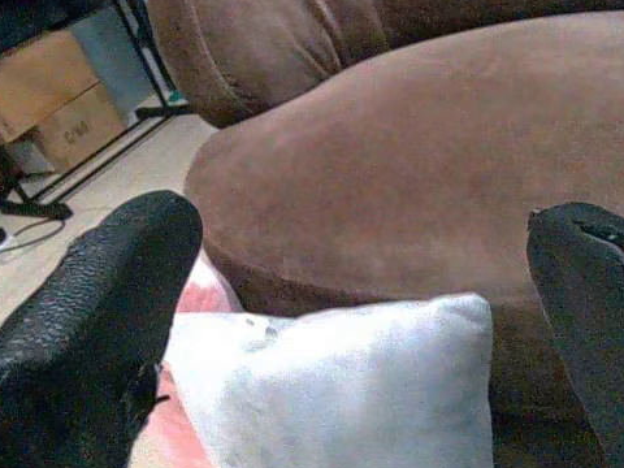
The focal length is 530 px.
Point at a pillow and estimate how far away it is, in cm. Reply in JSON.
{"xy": [336, 401], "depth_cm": 33.2}
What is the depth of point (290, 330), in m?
0.385
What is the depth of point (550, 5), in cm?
73.5
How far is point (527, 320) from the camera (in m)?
0.367
